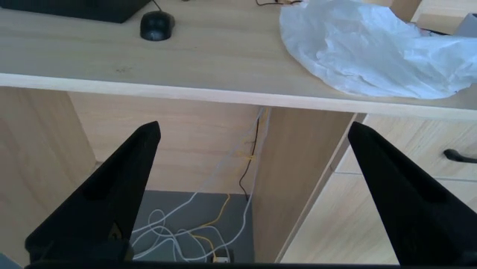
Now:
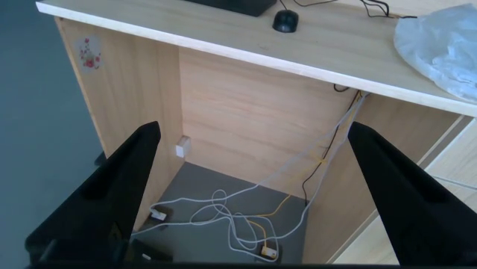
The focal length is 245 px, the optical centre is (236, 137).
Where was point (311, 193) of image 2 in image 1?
[250, 188]
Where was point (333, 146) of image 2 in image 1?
[258, 139]
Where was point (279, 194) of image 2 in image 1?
[219, 197]
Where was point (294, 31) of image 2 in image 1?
[168, 36]
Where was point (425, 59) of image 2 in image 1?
[309, 54]
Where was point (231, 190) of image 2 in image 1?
[168, 207]
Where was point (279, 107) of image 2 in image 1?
[194, 112]
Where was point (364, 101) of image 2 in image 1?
hidden
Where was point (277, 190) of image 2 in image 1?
[217, 192]
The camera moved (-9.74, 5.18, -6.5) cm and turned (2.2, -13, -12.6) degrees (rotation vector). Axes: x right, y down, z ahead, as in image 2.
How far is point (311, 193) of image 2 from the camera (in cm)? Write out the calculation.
Same point in image 1: (250, 188)
Lens distortion: small
With the camera's turn undone = (250, 188) rotated by (-2.2, 13, 12.6) degrees = (294, 208)
Shift in x = 294 - 311 = -17 px
Pixels from centre = 294 - 236 = 58 px
Depth = (focal length * move right - pixels from centre * move ahead) / shift = (245 * (-9.74) - 58 * (-6.5)) / (-17) = (-2386.3 - (-377)) / (-17) = -2009.3 / (-17) = 118.2 cm
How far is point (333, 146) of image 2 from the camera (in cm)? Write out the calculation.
Same point in image 1: (258, 139)
Lens distortion: small
With the camera's turn undone = (258, 139) rotated by (-2.2, 13, 12.6) degrees = (314, 160)
Shift in x = 314 - 333 = -19 px
Pixels from centre = 314 - 236 = 78 px
Depth = (focal length * move right - pixels from centre * move ahead) / shift = (245 * (-9.74) - 78 * (-6.5)) / (-19) = (-2386.3 - (-507)) / (-19) = -1879.3 / (-19) = 98.9 cm
